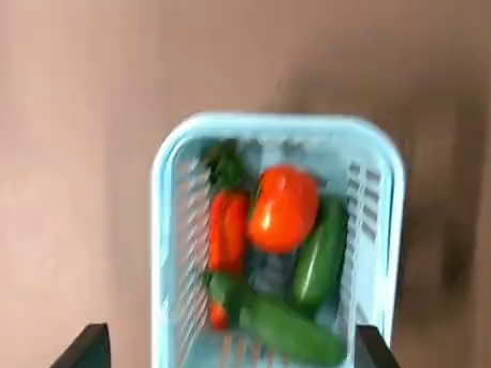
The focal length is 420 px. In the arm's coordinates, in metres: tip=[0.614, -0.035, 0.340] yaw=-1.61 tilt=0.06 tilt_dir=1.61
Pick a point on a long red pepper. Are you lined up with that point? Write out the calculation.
Long red pepper: pixel (226, 230)
Spot straight below the gripper: (266, 207)
Offset right in the image ~ -0.046 m
Offset up in the image ~ -0.032 m
Image right, in the arm's axes = (cos(yaw), sin(yaw)) = (cos(-1.61), sin(-1.61)) = (-0.039, -0.999)
Image up, in the arm's axes = (-sin(yaw), cos(yaw)) = (0.999, -0.039)
Move = offset right * image right + offset up * image up = -0.046 * (-0.039, -0.999) + (-0.032) * (0.999, -0.039) = (-0.030, 0.047) m
Goal = tip + move = (0.614, -0.035) + (-0.030, 0.047) = (0.584, 0.012) m
Length of the move = sqrt((-0.030)**2 + 0.047**2) = 0.056 m
Lined up (within 0.02 m)? 0.056 >= 0.02, so no
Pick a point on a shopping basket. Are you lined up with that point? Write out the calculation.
Shopping basket: pixel (168, 277)
Spot straight below the gripper: (266, 207)
Offset right in the image ~ -0.081 m
Offset up in the image ~ -0.048 m
Image right, in the arm's axes = (cos(yaw), sin(yaw)) = (cos(-1.61), sin(-1.61)) = (-0.039, -0.999)
Image up, in the arm's axes = (-sin(yaw), cos(yaw)) = (0.999, -0.039)
Move = offset right * image right + offset up * image up = -0.081 * (-0.039, -0.999) + (-0.048) * (0.999, -0.039) = (-0.045, 0.083) m
Goal = tip + move = (0.614, -0.035) + (-0.045, 0.083) = (0.569, 0.048) m
Length of the move = sqrt((-0.045)**2 + 0.083**2) = 0.094 m
Lined up (within 0.02 m)? 0.094 >= 0.02, so no
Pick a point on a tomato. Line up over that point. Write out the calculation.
Tomato: pixel (285, 208)
Spot straight below the gripper: (266, 207)
Offset right in the image ~ 0.018 m
Offset up in the image ~ 0.000 m
Image right, in the arm's axes = (cos(yaw), sin(yaw)) = (cos(-1.61), sin(-1.61)) = (-0.039, -0.999)
Image up, in the arm's axes = (-sin(yaw), cos(yaw)) = (0.999, -0.039)
Move = offset right * image right + offset up * image up = 0.018 * (-0.039, -0.999) + 0.000 * (0.999, -0.039) = (-0.001, -0.018) m
Goal = tip + move = (0.614, -0.035) + (-0.001, -0.018) = (0.613, -0.053) m
Length of the move = sqrt((-0.001)**2 + (-0.018)**2) = 0.018 m
Lined up before the move (within 0.02 m)? 0.018 < 0.02, so yes
